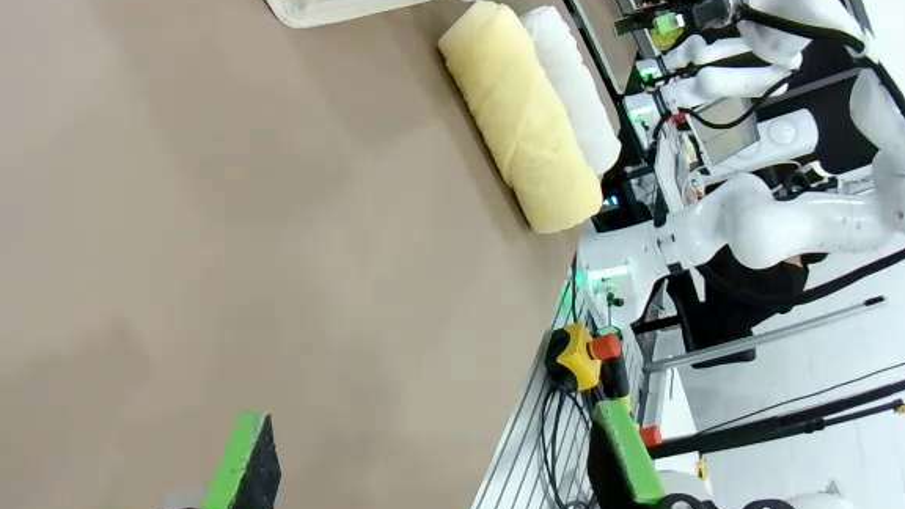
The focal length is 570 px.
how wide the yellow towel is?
Approx. 3.3 inches.
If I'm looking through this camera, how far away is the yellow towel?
Approx. 19.3 inches.
